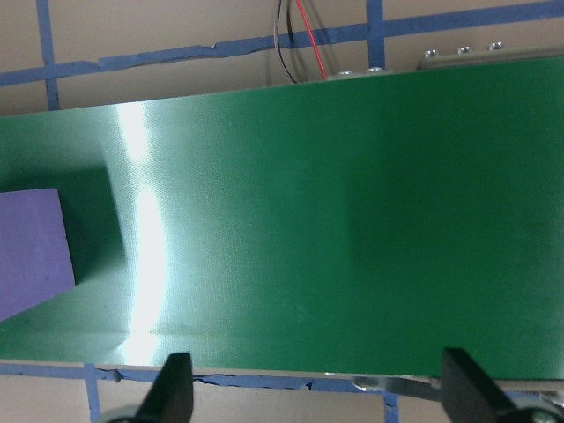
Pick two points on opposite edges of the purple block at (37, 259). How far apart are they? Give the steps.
True size ≈ 6.2 cm
Edge pixels: (37, 189), (37, 303)
Size in the image = 303 − 189 = 114 px
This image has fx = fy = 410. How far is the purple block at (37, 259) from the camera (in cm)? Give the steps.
Distance = focal length × true size ÷ size in the image = 410 × 6.2 ÷ 114 = 22.3 cm
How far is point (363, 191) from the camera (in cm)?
20.1
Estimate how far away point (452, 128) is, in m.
0.190
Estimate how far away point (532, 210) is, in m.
0.188
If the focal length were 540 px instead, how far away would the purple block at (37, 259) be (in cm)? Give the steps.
Distance = focal length × true size ÷ size in the image = 540 × 6.2 ÷ 114 = 29.4 cm
